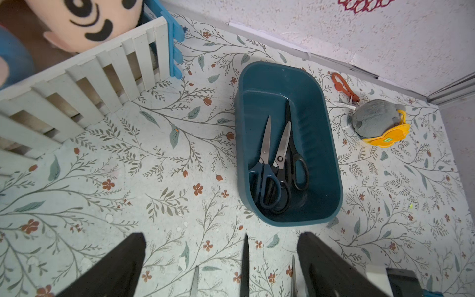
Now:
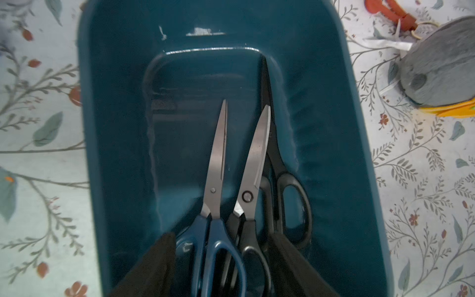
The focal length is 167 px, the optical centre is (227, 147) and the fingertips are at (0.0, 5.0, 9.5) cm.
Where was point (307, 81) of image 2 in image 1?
[309, 113]
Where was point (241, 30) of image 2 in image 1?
[278, 87]
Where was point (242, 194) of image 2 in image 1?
[277, 157]
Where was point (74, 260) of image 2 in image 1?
[198, 173]
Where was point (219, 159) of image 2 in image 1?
[268, 140]
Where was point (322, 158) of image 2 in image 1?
[314, 155]
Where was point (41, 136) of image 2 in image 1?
[190, 114]
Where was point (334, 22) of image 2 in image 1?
[319, 91]
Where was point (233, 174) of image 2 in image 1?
[273, 149]
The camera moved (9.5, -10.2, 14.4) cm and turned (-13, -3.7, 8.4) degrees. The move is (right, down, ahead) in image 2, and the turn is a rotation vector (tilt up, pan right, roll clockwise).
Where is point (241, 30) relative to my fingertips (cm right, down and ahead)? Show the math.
Same point in image 1: (278, 87)
Lens distortion: small, but non-square pixels can throw off triangulation
Depth ≈ 15.2 cm
Right of the camera ≈ 1.3 cm
Down from the camera ≈ -10.0 cm
From the fingertips = (right, down, depth) - fingertips = (1.3, -10.0, 15.2) - (0.0, 5.0, 9.5) = (1.3, -15.0, 5.7) cm
Is that point where the fingertips would close? no
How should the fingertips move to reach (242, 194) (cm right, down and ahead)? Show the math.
Same point in image 1: (277, 157)
Lens distortion: small
With the camera's turn undone = (277, 157) rotated by (13, 3.7, -8.4) degrees = (288, 110)
Shift in y = 110 - 194 = -84 px
Pixels from centre = 110 - 147 = -37 px
Depth = (focal length · move down - pixels from centre · move ahead) / shift = (167 · (-10.2) - (-37) · 14.4) / (-84) = (-1703.4 - (-532.8)) / (-84) = -1170.6 / (-84) = 13.9 cm
Right of the camera ≈ 1.3 cm
Down from the camera ≈ 3.7 cm
From the fingertips = (right, down, depth) - fingertips = (1.3, 3.7, 13.9) - (0.0, 5.0, 9.5) = (1.3, -1.3, 4.4) cm
Is that point where the fingertips would close? no
